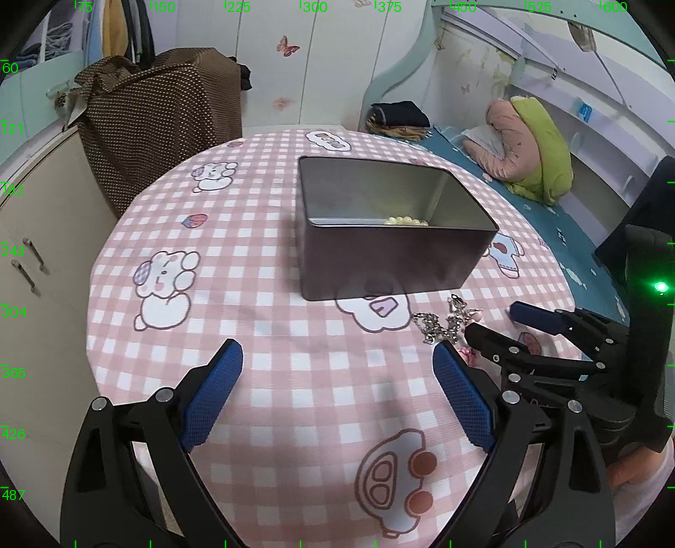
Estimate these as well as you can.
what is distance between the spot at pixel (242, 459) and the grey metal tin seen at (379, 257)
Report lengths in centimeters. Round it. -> 15 centimetres
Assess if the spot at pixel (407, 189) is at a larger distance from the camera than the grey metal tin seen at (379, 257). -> yes
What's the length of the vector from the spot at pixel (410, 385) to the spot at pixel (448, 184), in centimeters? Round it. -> 18 centimetres
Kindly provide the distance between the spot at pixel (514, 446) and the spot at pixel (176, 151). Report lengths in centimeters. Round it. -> 86 centimetres
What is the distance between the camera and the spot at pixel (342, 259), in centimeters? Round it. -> 16 centimetres
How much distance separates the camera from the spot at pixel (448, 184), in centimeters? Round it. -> 22 centimetres
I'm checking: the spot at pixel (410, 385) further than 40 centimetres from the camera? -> no
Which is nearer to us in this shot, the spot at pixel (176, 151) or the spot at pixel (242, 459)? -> the spot at pixel (242, 459)
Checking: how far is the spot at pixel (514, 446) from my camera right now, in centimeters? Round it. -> 5 centimetres
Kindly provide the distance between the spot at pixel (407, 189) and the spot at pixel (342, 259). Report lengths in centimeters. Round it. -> 12 centimetres
